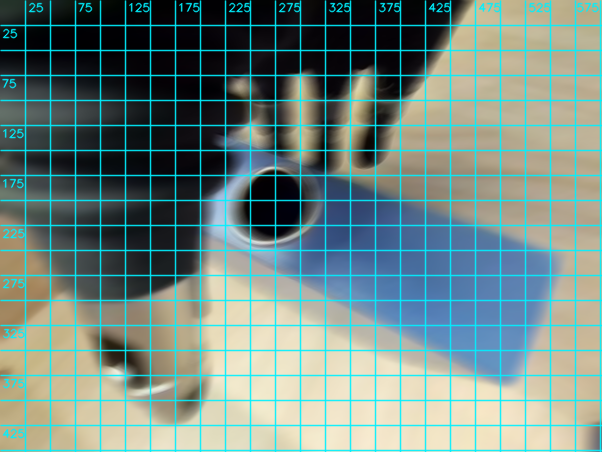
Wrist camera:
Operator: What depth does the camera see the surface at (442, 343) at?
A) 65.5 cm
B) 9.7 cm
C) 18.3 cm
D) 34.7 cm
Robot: B) 9.7 cm
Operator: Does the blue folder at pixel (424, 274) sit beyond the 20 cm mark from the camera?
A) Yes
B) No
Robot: B) No
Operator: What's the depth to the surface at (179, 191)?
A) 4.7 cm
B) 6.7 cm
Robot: A) 4.7 cm
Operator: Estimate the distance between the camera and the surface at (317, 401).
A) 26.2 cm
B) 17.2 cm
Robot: A) 26.2 cm
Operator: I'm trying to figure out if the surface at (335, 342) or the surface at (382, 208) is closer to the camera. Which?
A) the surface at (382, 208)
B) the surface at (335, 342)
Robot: A) the surface at (382, 208)
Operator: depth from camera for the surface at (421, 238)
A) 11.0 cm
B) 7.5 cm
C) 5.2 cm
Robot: A) 11.0 cm
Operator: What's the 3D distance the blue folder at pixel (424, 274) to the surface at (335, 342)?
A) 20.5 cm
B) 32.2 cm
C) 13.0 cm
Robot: A) 20.5 cm
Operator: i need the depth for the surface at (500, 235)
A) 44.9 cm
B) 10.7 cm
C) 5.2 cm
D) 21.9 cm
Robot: B) 10.7 cm
